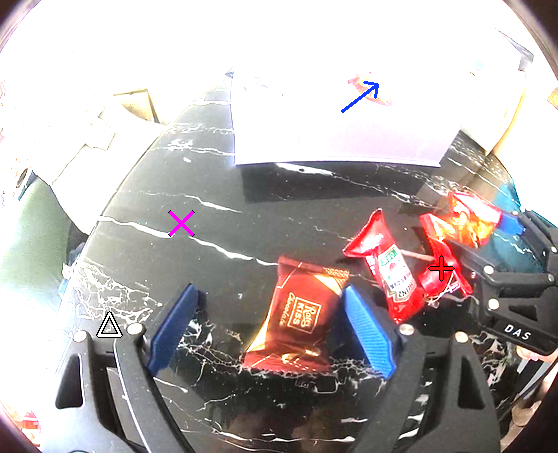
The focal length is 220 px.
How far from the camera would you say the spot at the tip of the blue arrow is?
about 21.9 centimeters
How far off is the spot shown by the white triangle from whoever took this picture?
about 10.3 centimeters
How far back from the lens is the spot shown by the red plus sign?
about 10.8 centimeters
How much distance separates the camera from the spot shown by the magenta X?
about 14.5 centimeters
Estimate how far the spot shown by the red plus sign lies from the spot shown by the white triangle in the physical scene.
about 22.8 centimeters
